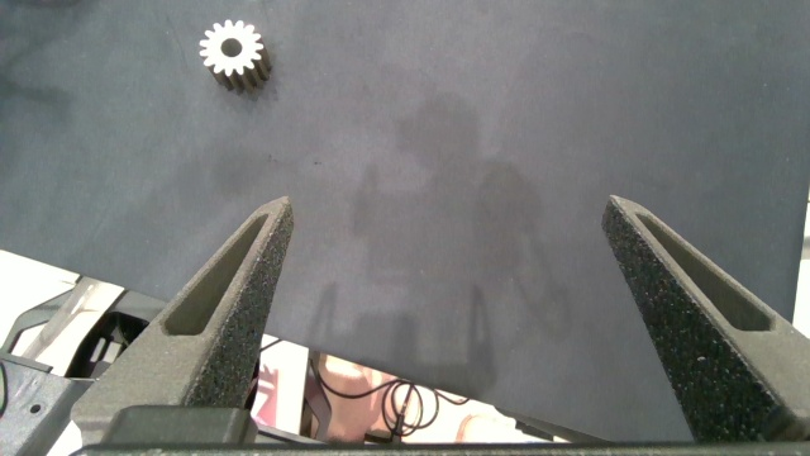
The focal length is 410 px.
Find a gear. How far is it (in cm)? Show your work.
Position in the image: (234, 52)
Edge pixels: (214, 74), (259, 38)
Size in pixels = sqrt((259 - 214)^2 + (74 - 38)^2) = 58 px
True size: about 4.0 cm
Depth = focal length * true size / size in pixels = 410 * 4.0 / 58 = 28.3 cm
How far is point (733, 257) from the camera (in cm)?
31.2
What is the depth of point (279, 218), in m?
0.113
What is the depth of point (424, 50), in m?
0.318
